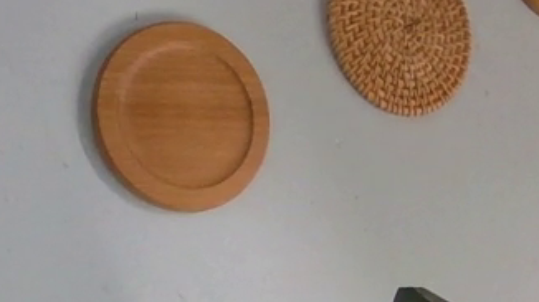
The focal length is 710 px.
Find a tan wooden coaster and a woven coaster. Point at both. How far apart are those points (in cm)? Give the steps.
Tan wooden coaster: pixel (177, 98), depth ≈ 33.5 cm
Woven coaster: pixel (397, 12), depth ≈ 39.6 cm
Offset across the image ≈ 13.4 cm
Depth offset = 39.6 - 33.5 = 6.1 cm
Distance = √(offset across the image² + depth offset²) = √(13.4² + 6.1²) = 14.7 cm
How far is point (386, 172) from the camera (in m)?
0.389
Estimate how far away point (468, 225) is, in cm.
41.2
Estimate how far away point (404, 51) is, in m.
0.395
